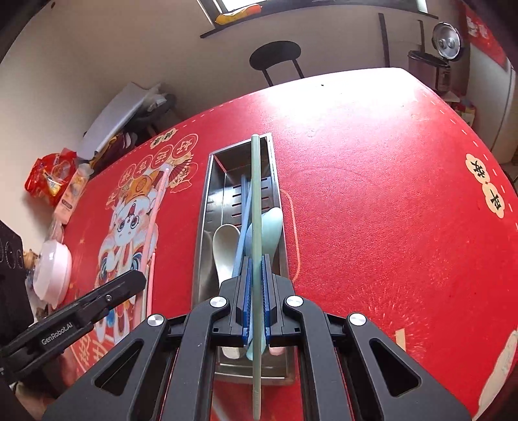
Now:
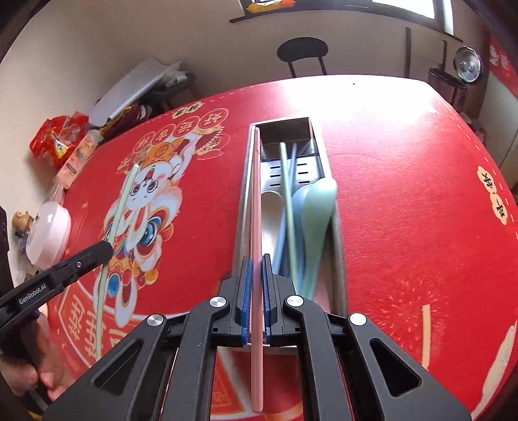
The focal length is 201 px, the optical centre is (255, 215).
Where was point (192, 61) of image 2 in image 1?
[170, 81]
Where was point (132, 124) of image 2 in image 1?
[118, 155]
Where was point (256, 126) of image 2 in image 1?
[215, 156]
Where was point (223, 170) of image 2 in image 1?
[191, 202]
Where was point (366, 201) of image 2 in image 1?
[329, 222]
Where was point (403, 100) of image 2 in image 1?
[376, 93]
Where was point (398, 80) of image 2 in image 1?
[371, 71]
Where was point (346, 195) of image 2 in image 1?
[307, 218]
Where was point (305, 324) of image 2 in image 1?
on the gripper
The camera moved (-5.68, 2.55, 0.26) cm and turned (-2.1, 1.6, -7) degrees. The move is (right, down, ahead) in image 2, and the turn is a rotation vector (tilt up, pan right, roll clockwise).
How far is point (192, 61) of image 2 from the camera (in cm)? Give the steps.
Match in image 1: (170, 81)
Lens distortion: too large to triangulate
Depth ≈ 90.3 cm
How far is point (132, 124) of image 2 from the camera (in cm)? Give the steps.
Match in image 1: (118, 155)
Lens distortion: too large to triangulate
Depth ≈ 72.4 cm
